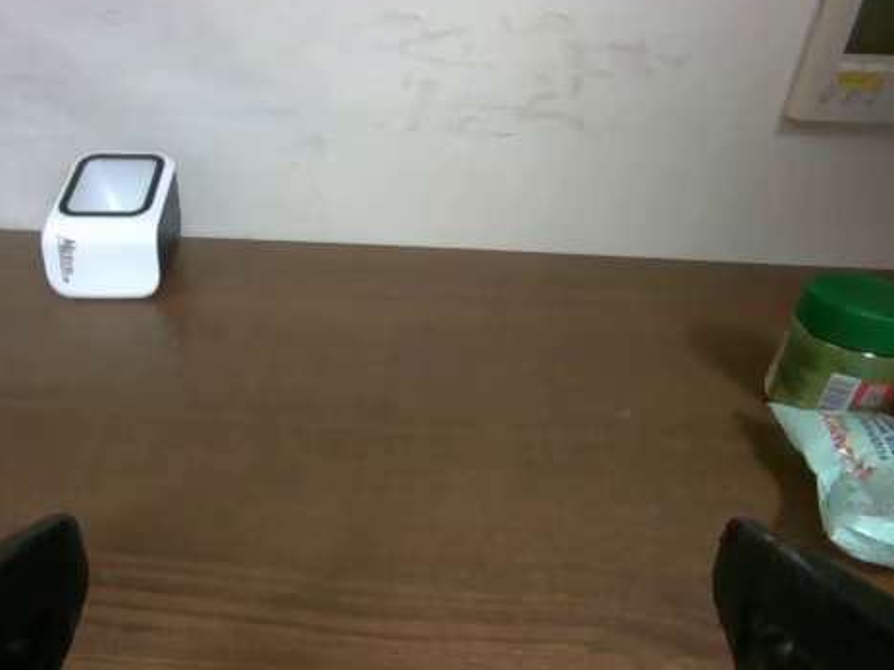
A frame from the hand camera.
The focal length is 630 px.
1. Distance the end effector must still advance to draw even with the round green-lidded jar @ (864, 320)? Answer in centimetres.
Around 24.8cm
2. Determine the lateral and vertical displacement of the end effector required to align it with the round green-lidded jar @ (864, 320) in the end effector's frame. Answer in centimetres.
26.3cm right, 7.3cm down
